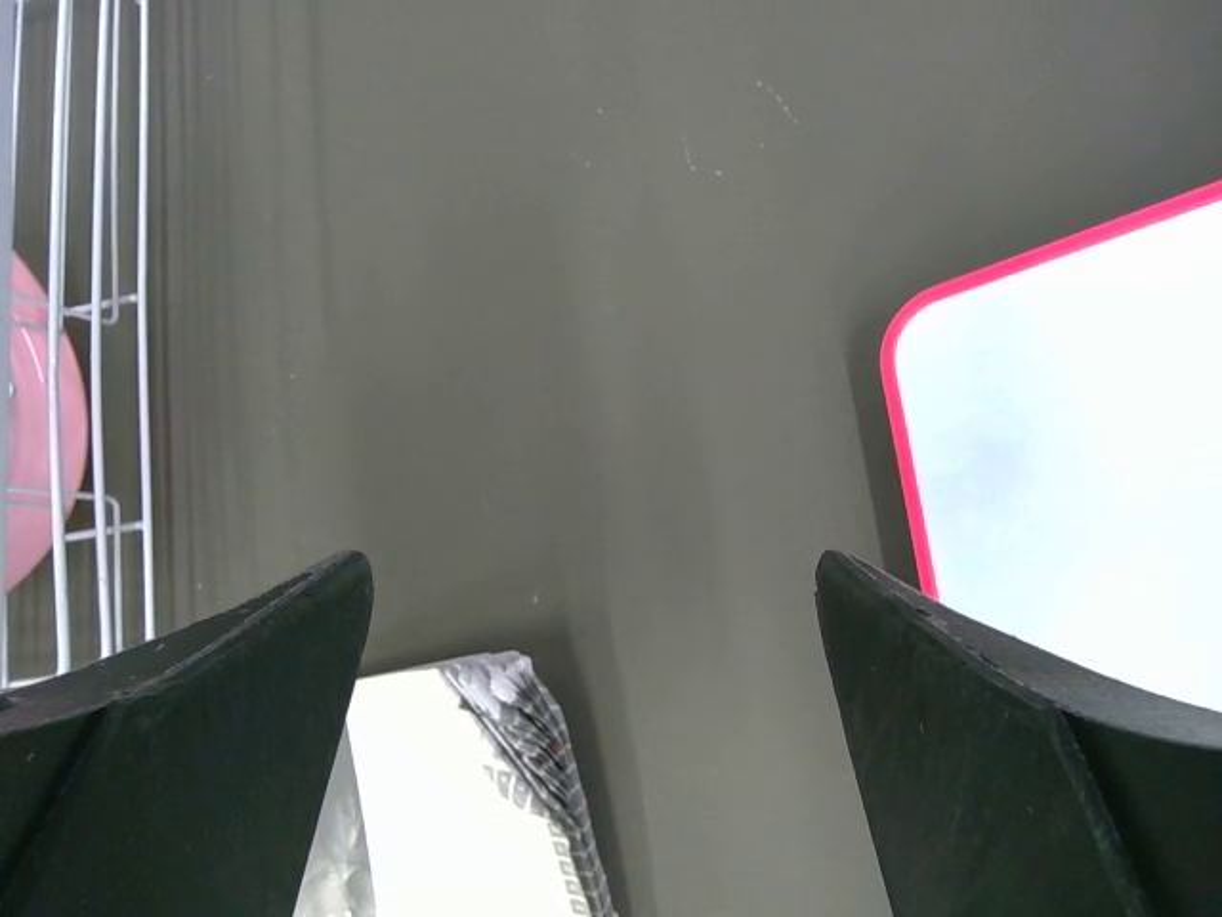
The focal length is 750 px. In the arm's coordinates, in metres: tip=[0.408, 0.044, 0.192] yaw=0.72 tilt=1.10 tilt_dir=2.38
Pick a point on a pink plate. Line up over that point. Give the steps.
Pink plate: at (27, 348)
Where the gripper would land: (663, 602)
Offset right in the image: about -0.320 m
Offset up in the image: about 0.126 m
Image right, in the arm's axes = (cos(yaw), sin(yaw)) = (cos(0.72), sin(0.72)) = (0.752, 0.659)
Image up, in the arm's axes = (-sin(yaw), cos(yaw)) = (-0.659, 0.752)
Move = offset right * image right + offset up * image up = -0.320 * (0.752, 0.659) + 0.126 * (-0.659, 0.752) = (-0.324, -0.116) m
New position = tip + move = (0.408, 0.044) + (-0.324, -0.116) = (0.084, -0.072) m
Distance to move = sqrt((-0.324)^2 + (-0.116)^2) = 0.344 m
Lined up before the move (within 0.02 m)? 0.344 >= 0.02, so no
